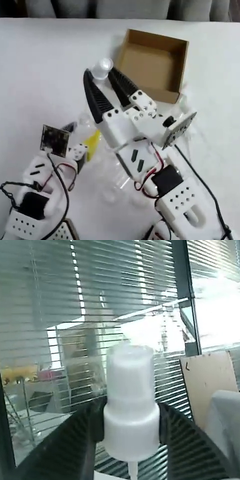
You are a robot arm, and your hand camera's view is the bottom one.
Depth reading at the surface at <64, 458>?

Relative to the camera, the surface at <64, 458> sits at a depth of 3.7in.

Need to know the nearer one: the surface at <58, 436> or the surface at <86, 374>.

In the depth comparison of the surface at <58, 436> and the surface at <86, 374>, the closer one is the surface at <58, 436>.

Which is the more distant of the surface at <118, 376> and the surface at <0, 339>?

Given the surface at <118, 376> and the surface at <0, 339>, the farther one from the lens is the surface at <0, 339>.

depth check: the surface at <171, 298> beyond the surface at <75, 256>?

Yes.

What's the length of the vector from the surface at <58, 436> to the surface at <118, 376>?

The direct distance between the surface at <58, 436> and the surface at <118, 376> works out to 1.3in.

In the actual world, the surface at <0, 339> is how far from the surface at <86, 374>?

The vector from the surface at <0, 339> to the surface at <86, 374> has a length of 10.4in.

